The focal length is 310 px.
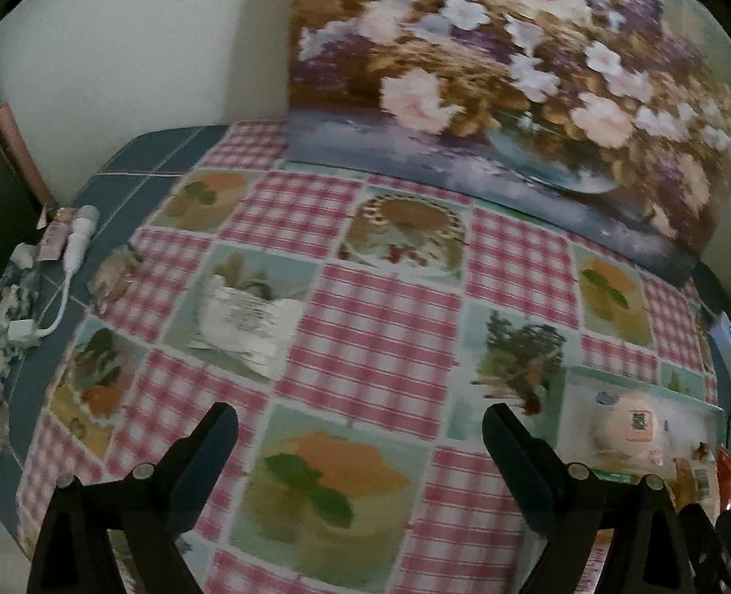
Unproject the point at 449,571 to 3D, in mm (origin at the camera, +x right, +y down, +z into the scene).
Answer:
(59, 183, 143)

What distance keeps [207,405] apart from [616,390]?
12.46 inches

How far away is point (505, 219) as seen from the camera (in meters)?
0.318

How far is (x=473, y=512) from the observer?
0.547 ft

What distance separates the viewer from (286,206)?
319mm

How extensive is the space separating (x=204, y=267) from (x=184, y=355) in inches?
3.61

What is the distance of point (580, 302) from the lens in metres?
0.261

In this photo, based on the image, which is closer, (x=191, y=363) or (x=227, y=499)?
(x=227, y=499)

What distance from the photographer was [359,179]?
0.346 m

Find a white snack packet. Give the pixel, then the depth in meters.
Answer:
(248,321), 0.225 meters

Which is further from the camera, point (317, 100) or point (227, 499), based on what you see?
point (317, 100)

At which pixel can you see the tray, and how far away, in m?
(578, 377), 0.196 m

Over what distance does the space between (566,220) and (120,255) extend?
1.667 ft

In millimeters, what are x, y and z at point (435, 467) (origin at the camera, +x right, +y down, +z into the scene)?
(49, 115, 186)

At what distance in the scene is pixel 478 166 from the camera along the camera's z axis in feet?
1.012

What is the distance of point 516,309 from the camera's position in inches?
10.02

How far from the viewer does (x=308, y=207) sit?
0.318 meters

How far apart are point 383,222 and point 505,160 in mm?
155

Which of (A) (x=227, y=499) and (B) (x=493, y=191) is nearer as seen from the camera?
(A) (x=227, y=499)
